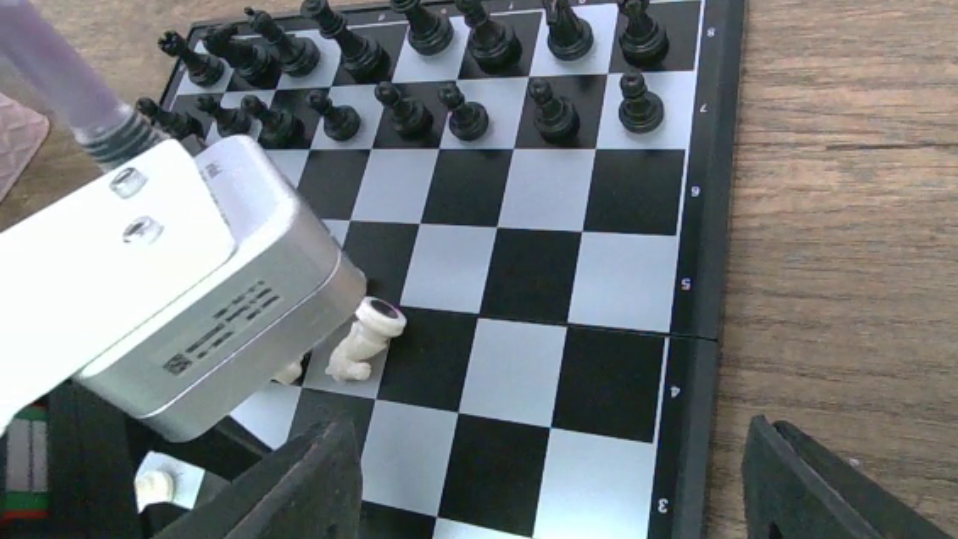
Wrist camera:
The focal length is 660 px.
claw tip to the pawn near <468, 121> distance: 0.174 m
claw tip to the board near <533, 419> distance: 0.113 m
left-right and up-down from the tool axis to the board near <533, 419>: left 0.005 m, down 0.070 m
